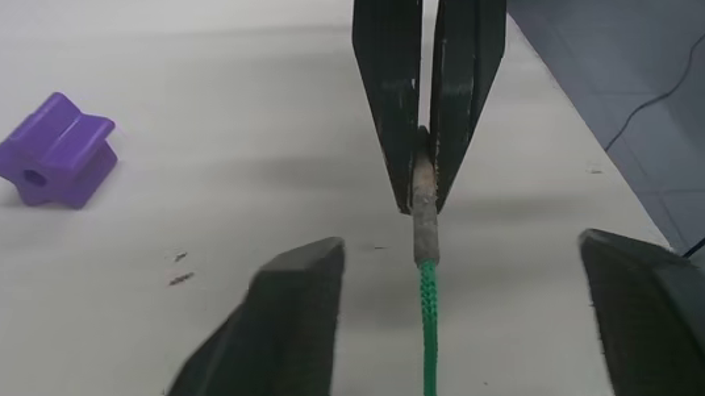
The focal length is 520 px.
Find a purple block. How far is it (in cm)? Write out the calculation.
Position in the image: (55, 155)
Endpoints: (21, 195), (99, 117)
Size in pixels = sqrt((99 - 21)^2 + (195 - 117)^2) = 110 px
Actual size: about 3.8 cm
Distance = focal length * actual size / size in pixels = 520 * 3.8 / 110 = 18.0 cm
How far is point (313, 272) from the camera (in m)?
0.079
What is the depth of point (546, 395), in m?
0.137
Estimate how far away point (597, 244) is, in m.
0.090
